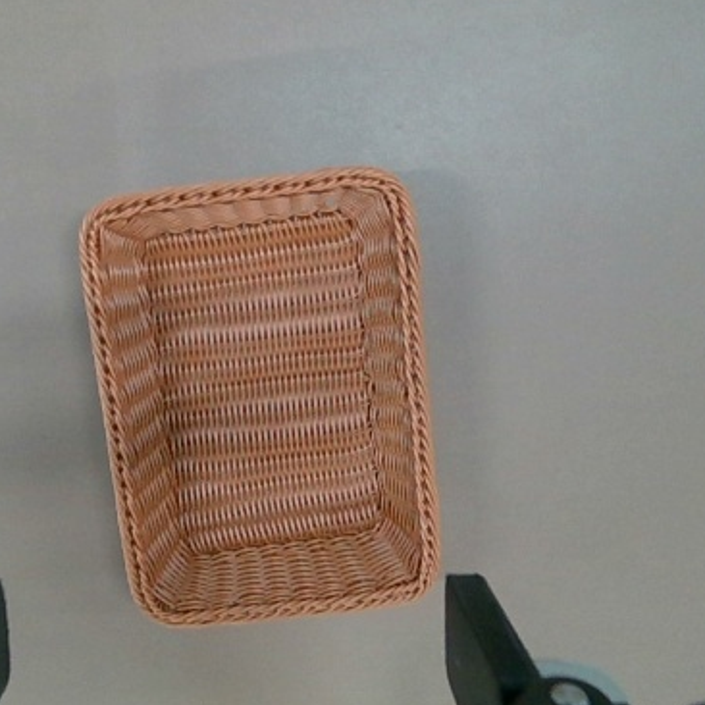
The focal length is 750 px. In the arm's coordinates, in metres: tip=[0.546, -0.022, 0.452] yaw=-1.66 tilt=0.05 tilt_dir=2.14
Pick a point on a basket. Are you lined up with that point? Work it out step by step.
Basket: pixel (257, 305)
Where the gripper would land: (279, 313)
Gap right in the image ≈ -0.018 m
Gap up in the image ≈ 0.006 m
Image right, in the arm's axes = (cos(yaw), sin(yaw)) = (cos(-1.66), sin(-1.66)) = (-0.089, -0.996)
Image up, in the arm's axes = (-sin(yaw), cos(yaw)) = (0.996, -0.089)
Move = gap right × image right + gap up × image up = -0.018 × (-0.089, -0.996) + 0.006 × (0.996, -0.089) = (0.008, 0.017) m
Goal = tip + move = (0.546, -0.022) + (0.008, 0.017) = (0.554, -0.005) m
Length of the move = √(0.008² + 0.017²) = 0.019 m
Lined up (within 0.02 m)? 0.019 < 0.02, so yes
